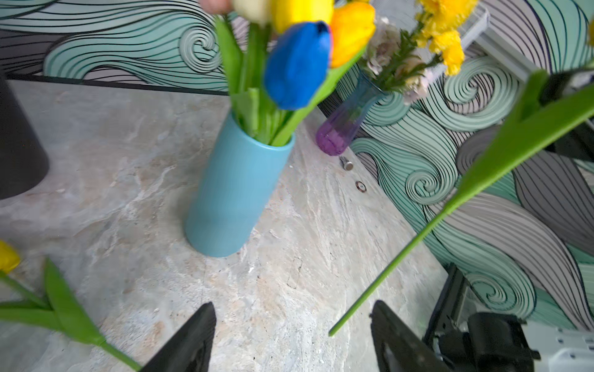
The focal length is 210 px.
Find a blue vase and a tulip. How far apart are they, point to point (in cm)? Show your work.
Blue vase: at (246, 164), depth ≈ 20.4 cm
Tulip: at (300, 56), depth ≈ 10.2 cm
Gap in the image plane ≈ 6.2 cm
Depth gap = 20.4 − 10.2 = 10.2 cm
Distance = √(gap in the image plane² + depth gap²) = √(6.2² + 10.2²) = 11.9 cm
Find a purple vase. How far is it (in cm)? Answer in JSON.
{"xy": [335, 136], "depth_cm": 63.1}
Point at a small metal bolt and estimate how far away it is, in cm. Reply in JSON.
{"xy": [347, 166], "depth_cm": 66.0}
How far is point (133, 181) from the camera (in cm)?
33.9
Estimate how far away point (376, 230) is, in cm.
57.5
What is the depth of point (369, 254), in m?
0.51
